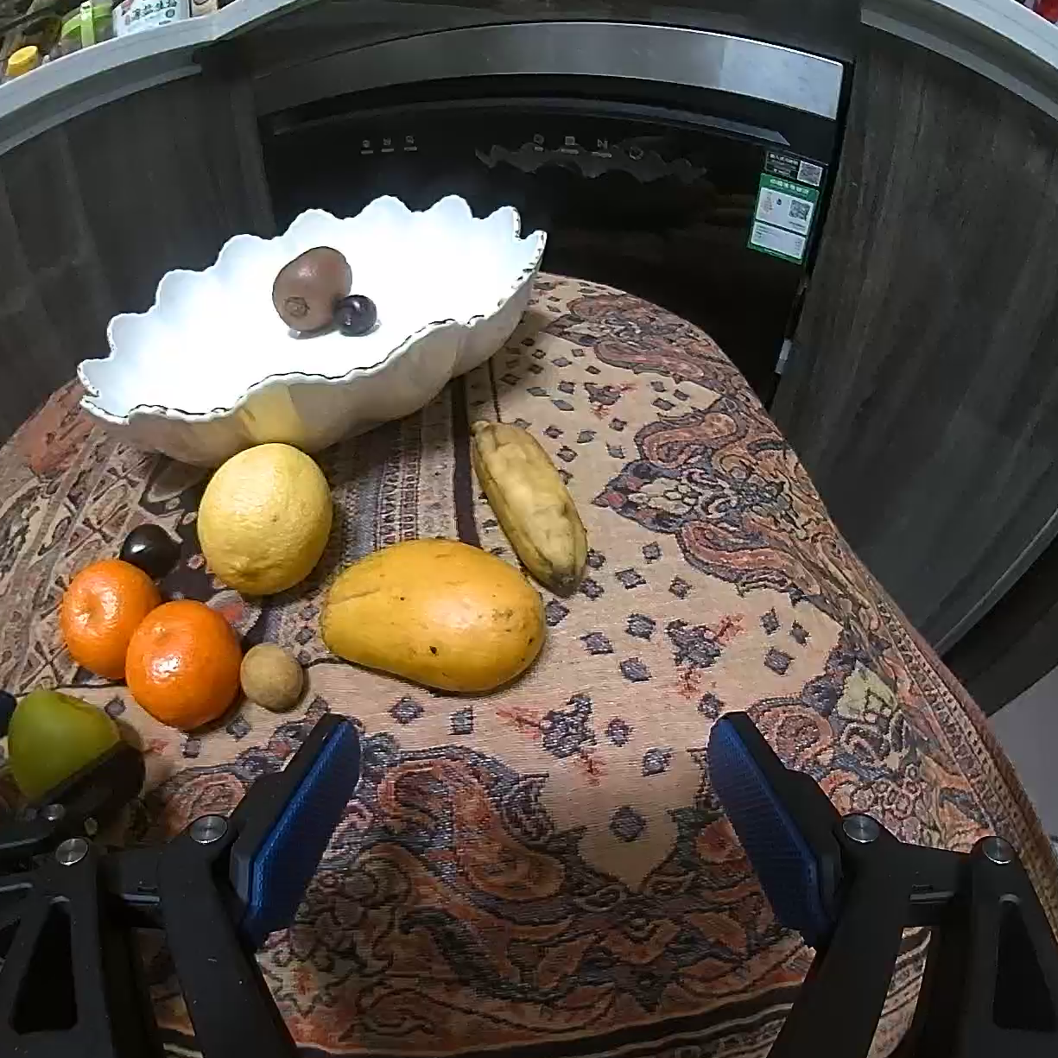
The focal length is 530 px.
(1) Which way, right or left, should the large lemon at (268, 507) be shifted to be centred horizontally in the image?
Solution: right
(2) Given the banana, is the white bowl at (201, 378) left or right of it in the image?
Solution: left
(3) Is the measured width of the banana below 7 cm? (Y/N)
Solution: Y
